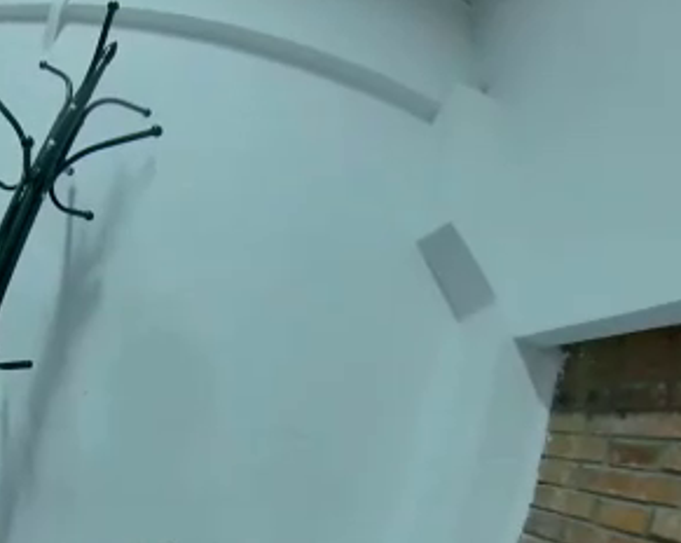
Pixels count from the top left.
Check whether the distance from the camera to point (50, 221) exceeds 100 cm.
no
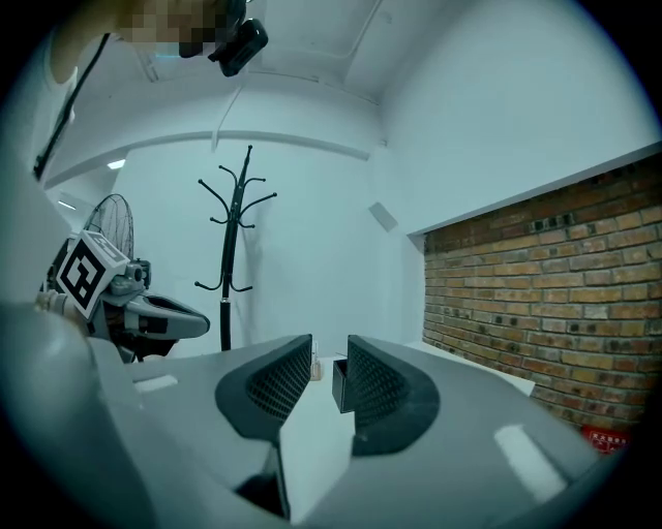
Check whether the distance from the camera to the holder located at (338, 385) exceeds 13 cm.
yes
